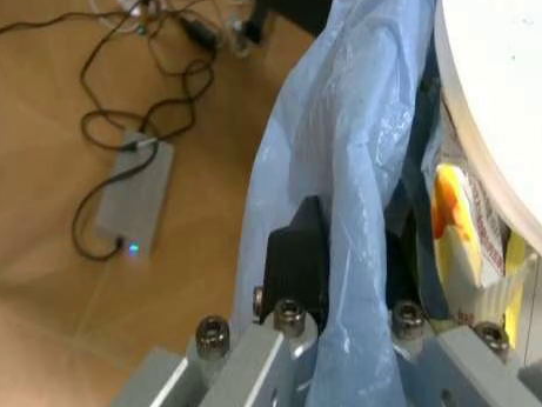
Find which of pixel column 44, row 214 and pixel column 232, row 79 lies farther from the camera. Pixel column 232, row 79.
What's the camera depth reading for pixel column 81, row 106? Roughly is fine. 110 centimeters.
Measure how much further back the floor near column 122, row 138 is relative to pixel column 84, row 309. Roughly is fine. 19 centimeters.
Let me know the depth of pixel column 149, row 312. Roughly is fine. 92 centimeters.
How far back from the lens is pixel column 205, row 259? Roughly is fine. 103 centimeters.
What depth does the camera see pixel column 42, row 67 at? Roughly is fine. 111 centimeters.
